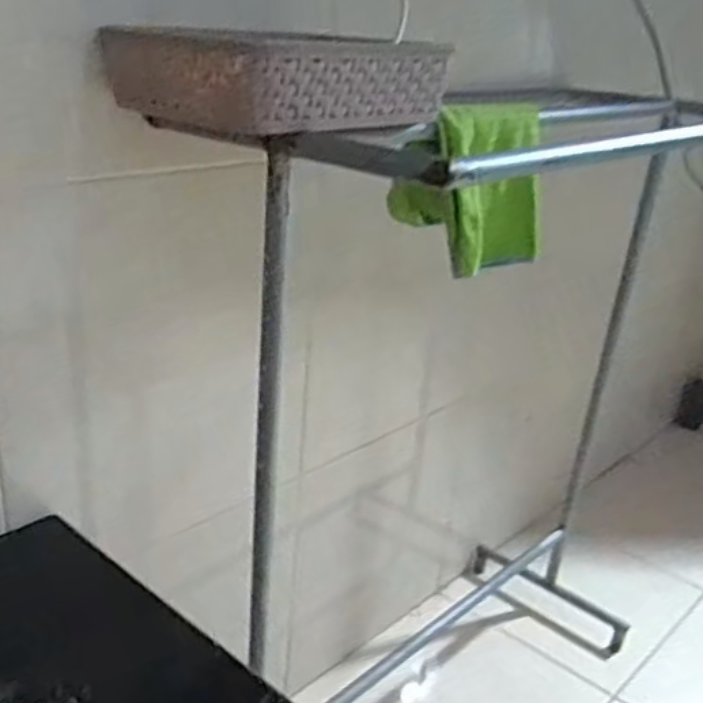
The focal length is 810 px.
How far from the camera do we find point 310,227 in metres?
1.54

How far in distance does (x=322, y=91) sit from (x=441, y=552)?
3.892ft

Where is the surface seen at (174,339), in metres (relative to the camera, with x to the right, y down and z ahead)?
(-0.184, -0.012, 0.831)

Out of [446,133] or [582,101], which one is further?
[582,101]

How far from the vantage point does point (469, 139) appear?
0.78 metres

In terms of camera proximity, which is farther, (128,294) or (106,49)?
(128,294)

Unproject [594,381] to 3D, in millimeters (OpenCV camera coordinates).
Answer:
(385, 51, 1322)

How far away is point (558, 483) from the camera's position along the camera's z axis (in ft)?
4.72

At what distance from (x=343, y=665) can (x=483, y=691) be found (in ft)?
0.79

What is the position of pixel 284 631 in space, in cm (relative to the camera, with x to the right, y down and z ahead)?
(-9.7, 41.0, 114.2)

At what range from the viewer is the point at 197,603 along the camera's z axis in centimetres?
91.1

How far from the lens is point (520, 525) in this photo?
4.993 feet

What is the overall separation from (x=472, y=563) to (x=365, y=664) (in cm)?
33.2

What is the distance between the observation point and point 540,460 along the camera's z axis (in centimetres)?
145.2

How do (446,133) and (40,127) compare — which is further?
(446,133)

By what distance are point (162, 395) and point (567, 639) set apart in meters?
0.95

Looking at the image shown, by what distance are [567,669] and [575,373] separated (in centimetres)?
49.3

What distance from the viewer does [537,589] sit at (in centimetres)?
147.6

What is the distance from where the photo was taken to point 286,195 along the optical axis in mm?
624

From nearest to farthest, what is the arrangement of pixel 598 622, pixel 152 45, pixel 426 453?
pixel 152 45 → pixel 598 622 → pixel 426 453

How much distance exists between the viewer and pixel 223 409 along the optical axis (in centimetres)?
87.5

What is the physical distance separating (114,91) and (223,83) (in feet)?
0.46

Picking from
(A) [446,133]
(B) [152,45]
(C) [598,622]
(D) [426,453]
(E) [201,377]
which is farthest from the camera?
(D) [426,453]
